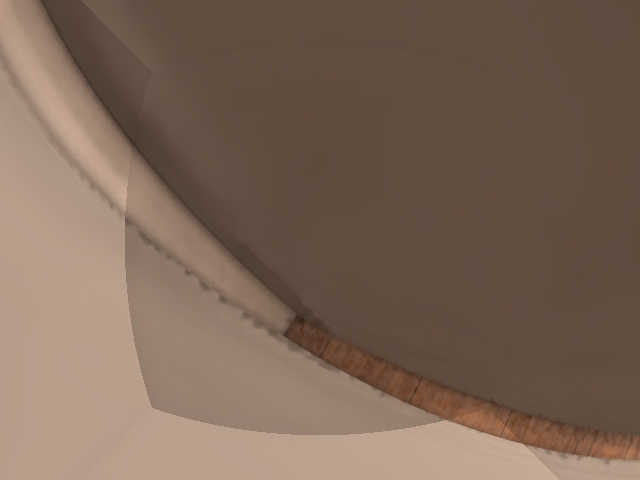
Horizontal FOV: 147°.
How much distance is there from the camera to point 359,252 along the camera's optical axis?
0.30 meters

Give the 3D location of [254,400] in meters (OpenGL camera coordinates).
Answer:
(-0.020, -0.049, -0.064)

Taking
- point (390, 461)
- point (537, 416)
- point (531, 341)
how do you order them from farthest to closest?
point (537, 416) > point (531, 341) > point (390, 461)

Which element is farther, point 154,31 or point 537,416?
point 537,416

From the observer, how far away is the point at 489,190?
12.7 centimetres

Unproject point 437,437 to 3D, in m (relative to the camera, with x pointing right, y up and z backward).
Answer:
(0.109, -0.183, -0.161)

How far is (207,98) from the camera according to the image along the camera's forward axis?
200 mm

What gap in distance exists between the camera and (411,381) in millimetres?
1002

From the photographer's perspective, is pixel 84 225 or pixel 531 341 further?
pixel 531 341

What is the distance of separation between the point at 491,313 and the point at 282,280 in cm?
59.1

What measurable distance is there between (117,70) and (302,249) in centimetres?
43.2

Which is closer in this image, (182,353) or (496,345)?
(182,353)

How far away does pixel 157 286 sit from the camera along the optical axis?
0.13 m

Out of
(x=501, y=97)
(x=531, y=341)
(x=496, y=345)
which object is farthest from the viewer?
(x=496, y=345)

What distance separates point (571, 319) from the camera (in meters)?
0.15

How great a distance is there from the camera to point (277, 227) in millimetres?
383

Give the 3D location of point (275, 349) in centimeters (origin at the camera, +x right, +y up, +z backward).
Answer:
(-5.3, -13.0, -27.3)

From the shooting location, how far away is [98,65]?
23.5 centimetres

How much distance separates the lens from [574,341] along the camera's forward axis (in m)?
0.17

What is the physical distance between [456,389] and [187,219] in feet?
4.29

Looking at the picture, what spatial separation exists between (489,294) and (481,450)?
17.0 cm

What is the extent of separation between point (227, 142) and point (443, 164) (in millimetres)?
223

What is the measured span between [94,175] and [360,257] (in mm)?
654
